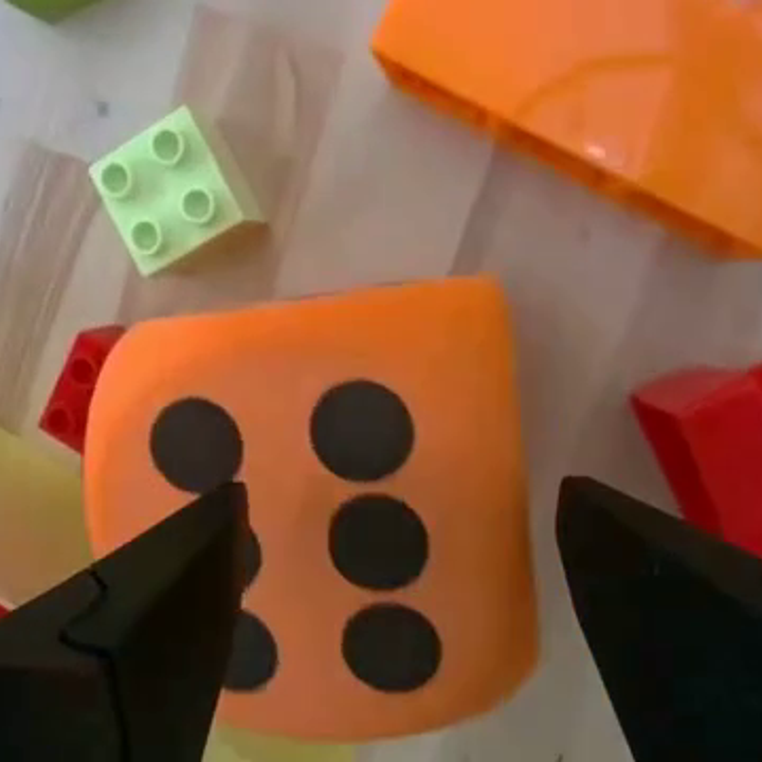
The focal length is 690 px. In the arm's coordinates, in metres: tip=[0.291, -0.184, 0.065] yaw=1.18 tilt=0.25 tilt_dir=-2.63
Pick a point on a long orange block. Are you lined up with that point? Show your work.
Long orange block: at (636, 111)
Spot straight below the gripper: (404, 506)
Error right in the picture: about 0.040 m
Error up in the picture: about 0.067 m
Picture right, in the arm's axes = (cos(yaw), sin(yaw)) = (cos(1.18), sin(1.18)) = (0.381, 0.925)
Picture up, in the arm's axes = (-sin(yaw), cos(yaw)) = (-0.925, 0.381)
Move = error right * picture right + error up * picture up = 0.040 * (0.381, 0.925) + 0.067 * (-0.925, 0.381) = (-0.047, 0.063) m
Target = tip + move = (0.291, -0.184) + (-0.047, 0.063) = (0.244, -0.121) m
Distance to move = sqrt((-0.047)^2 + 0.063^2) = 0.079 m
Lined up (within 0.02 m)? 0.079 >= 0.02, so no
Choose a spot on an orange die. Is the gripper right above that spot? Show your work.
Orange die: at (318, 515)
Spot straight below the gripper: (404, 506)
Error right in the picture: about -0.014 m
Error up in the picture: about -0.003 m
Picture right, in the arm's axes = (cos(yaw), sin(yaw)) = (cos(1.18), sin(1.18)) = (0.381, 0.925)
Picture up, in the arm's axes = (-sin(yaw), cos(yaw)) = (-0.925, 0.381)
Move = error right * picture right + error up * picture up = -0.014 * (0.381, 0.925) + (-0.003) * (-0.925, 0.381) = (-0.003, -0.014) m
Target = tip + move = (0.291, -0.184) + (-0.003, -0.014) = (0.288, -0.198) m
Distance to move = sqrt((-0.003)^2 + (-0.014)^2) = 0.014 m
Lined up (within 0.02 m)? 0.014 < 0.02, so yes
